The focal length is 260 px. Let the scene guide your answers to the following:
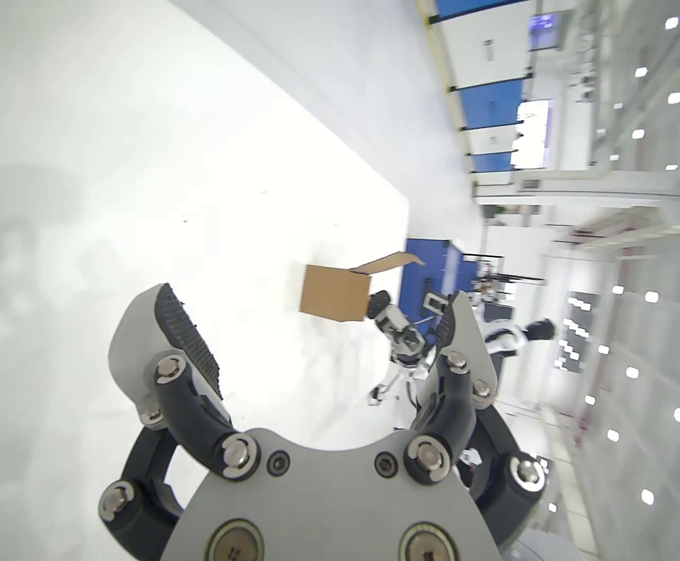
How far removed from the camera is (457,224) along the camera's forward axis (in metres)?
5.491

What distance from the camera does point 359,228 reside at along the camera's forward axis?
21.99 inches

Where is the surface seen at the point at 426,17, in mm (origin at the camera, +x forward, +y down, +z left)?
(2656, -3069, -1087)

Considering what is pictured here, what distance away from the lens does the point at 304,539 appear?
4.8 cm

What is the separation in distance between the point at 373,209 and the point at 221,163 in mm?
402

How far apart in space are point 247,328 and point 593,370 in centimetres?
807.8

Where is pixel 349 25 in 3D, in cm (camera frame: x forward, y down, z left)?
(152.1, -167.5, -11.8)

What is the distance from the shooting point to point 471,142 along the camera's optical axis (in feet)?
16.207

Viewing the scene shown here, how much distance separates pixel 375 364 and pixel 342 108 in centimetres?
160.4

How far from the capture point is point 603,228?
17.483ft

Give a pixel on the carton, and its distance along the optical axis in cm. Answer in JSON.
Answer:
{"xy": [334, 291], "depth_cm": 40.4}

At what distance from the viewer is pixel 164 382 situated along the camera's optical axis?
70mm

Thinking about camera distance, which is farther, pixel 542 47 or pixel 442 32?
pixel 542 47

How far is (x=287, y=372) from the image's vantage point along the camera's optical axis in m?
0.419

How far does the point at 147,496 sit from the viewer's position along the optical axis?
0.064 m

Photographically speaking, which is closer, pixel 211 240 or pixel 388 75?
pixel 211 240

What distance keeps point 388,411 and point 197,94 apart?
3859 millimetres
